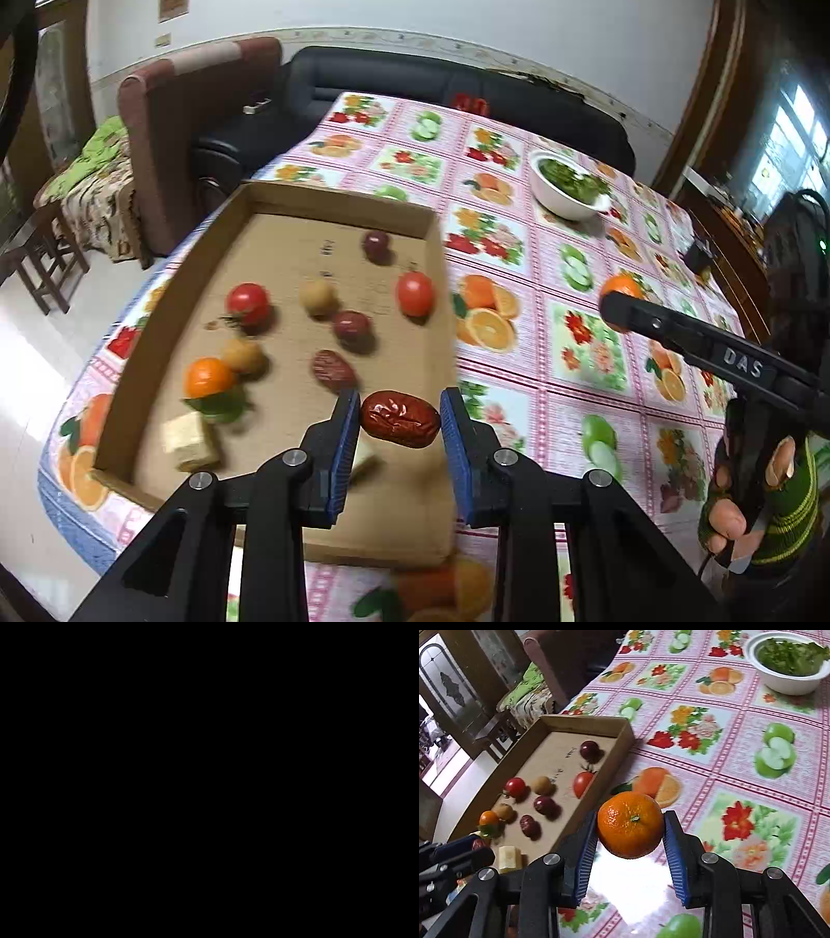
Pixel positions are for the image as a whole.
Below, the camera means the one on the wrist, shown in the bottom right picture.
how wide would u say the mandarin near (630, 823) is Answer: 1.3 in
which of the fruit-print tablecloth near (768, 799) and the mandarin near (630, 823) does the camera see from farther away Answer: the fruit-print tablecloth
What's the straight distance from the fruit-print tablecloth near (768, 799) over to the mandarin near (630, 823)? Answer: 6.4 in
